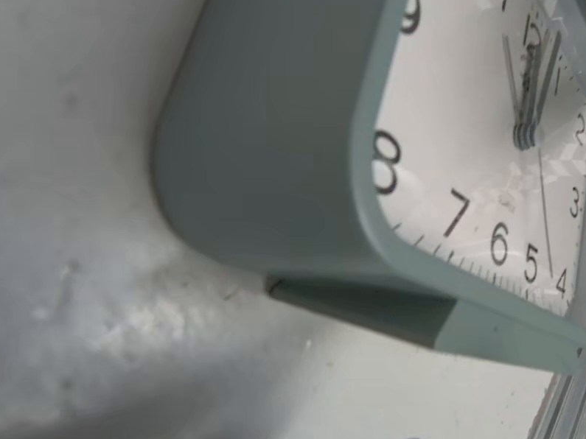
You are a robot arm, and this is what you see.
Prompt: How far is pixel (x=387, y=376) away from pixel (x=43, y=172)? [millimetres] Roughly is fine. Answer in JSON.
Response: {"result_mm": 96}

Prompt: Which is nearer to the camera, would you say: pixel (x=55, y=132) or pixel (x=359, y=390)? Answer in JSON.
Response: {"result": "pixel (x=55, y=132)"}

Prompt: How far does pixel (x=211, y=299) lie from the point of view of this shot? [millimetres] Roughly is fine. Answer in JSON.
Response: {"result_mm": 104}

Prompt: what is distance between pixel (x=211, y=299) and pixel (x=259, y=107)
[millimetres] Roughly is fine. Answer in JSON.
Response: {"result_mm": 40}

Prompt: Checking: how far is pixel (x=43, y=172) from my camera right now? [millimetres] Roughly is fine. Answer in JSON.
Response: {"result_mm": 82}

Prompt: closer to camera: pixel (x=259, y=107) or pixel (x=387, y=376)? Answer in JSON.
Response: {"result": "pixel (x=259, y=107)"}

